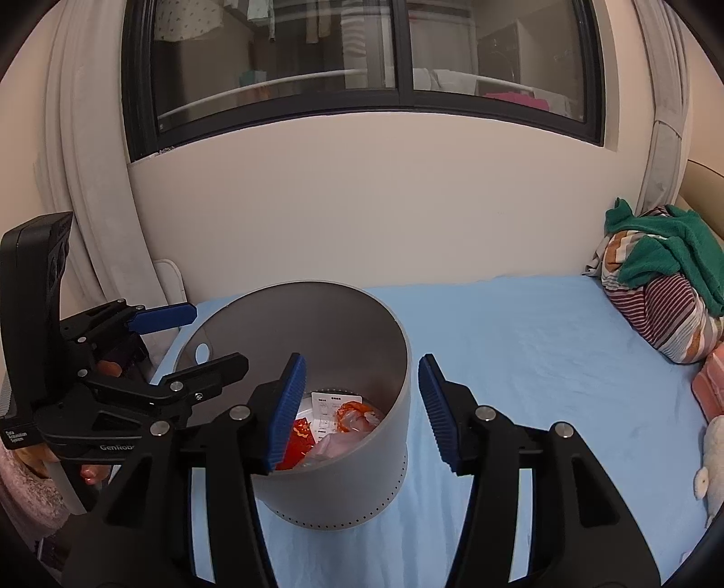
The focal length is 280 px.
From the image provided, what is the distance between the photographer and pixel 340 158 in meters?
0.646

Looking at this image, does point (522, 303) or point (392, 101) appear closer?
point (392, 101)

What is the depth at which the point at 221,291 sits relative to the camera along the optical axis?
0.839m

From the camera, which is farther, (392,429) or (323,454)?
(323,454)

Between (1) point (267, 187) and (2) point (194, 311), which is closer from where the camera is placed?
(2) point (194, 311)

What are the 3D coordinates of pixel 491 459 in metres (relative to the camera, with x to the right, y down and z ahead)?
(0.036, 0.047, 0.061)

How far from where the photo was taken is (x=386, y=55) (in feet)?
1.814

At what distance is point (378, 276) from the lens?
32.47 inches

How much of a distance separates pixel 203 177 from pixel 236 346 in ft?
1.924

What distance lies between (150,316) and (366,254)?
2.149 feet

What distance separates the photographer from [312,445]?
384 mm

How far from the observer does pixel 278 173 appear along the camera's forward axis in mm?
657

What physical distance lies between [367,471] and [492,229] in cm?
75.5

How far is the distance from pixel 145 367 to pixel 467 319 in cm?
101.5

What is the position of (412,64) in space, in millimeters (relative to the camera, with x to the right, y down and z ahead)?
(134, -599, 546)

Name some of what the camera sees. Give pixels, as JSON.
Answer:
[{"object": "white curtain", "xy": [86, 204]}]

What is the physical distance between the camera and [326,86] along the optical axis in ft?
2.061

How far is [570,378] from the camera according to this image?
1.543ft
